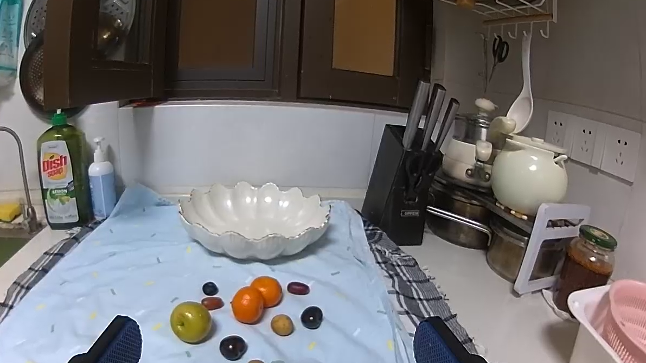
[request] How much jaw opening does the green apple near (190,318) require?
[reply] 1.9 in
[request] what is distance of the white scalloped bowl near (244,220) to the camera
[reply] 27.6 in
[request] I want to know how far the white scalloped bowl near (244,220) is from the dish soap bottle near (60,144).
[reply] 16.7 in
